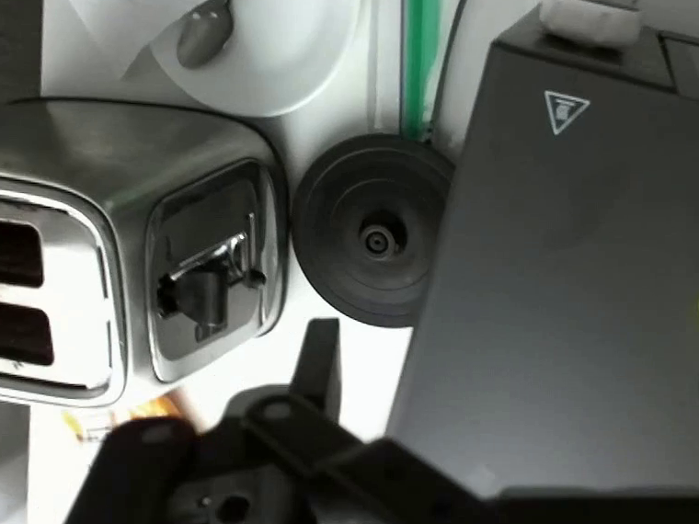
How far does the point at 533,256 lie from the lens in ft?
0.877

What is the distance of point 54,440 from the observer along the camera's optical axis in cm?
69.2

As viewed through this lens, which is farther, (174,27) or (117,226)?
(174,27)

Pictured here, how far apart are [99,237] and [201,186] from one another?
83 millimetres

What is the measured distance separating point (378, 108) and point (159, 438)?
40.3 cm

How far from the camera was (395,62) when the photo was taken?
0.468 m

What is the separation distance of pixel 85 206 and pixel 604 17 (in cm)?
27.4

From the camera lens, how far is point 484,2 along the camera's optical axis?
442 millimetres

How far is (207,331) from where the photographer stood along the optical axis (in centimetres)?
44.9

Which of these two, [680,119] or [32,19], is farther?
[32,19]

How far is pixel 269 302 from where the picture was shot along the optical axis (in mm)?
509

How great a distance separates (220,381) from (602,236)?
409 millimetres

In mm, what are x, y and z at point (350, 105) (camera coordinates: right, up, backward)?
(2, 113, -489)

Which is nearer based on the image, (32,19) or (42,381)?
(42,381)

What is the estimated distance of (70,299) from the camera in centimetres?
38.9

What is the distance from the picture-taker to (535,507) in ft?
0.302

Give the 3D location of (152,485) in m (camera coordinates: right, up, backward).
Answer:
(-0.028, -0.032, -0.098)
